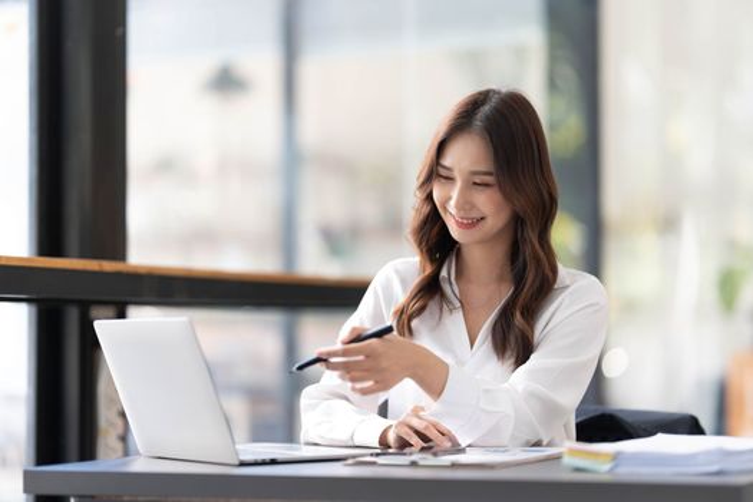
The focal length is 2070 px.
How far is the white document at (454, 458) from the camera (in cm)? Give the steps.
Opposite edges: (358, 457), (559, 457)
True size ≈ 29.3 cm
Size in the image = 559 - 358 = 201 px
Depth = focal length · true size / size in the image = 2070 · 29.3 / 201 = 301.7 cm
